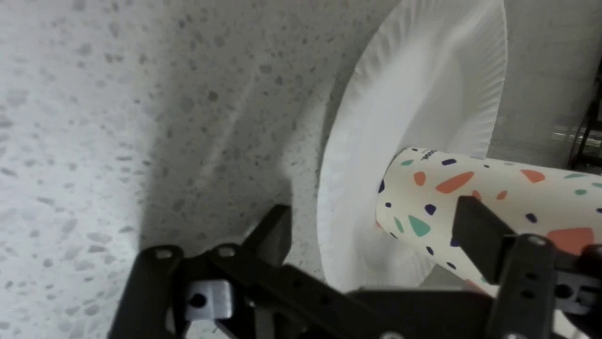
Roughly how far is the plate seen at x=338, y=189 from the cup seen at x=432, y=189 in the actual scene, in cm? 5.2 cm
Roughly how far is pixel x=124, y=96 from pixel x=549, y=60 in the actual scene, in cm? 113.2 cm
Roughly how far is pixel x=291, y=112 from pixel x=420, y=130 in the actual scene, in cm? 12.4 cm
Roughly how far is pixel x=112, y=294 from pixel x=366, y=136 in the actual scene, in cm? 13.4 cm
Does the plate seen at x=338, y=189 lie beyond 7 cm of the camera? yes
Depth reading at pixel x=291, y=112, in cm? 14.0 cm
